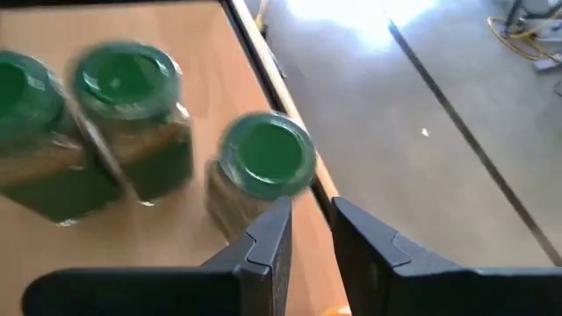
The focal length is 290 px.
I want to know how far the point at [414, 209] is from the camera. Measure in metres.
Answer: Depth: 1.324 m.
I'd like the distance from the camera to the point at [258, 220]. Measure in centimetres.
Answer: 8.2 cm, roughly.
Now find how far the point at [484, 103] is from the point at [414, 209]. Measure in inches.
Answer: Around 39.5 in.
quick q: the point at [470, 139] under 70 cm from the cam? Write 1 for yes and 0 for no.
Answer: 0
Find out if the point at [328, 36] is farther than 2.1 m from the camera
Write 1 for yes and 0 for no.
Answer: 0
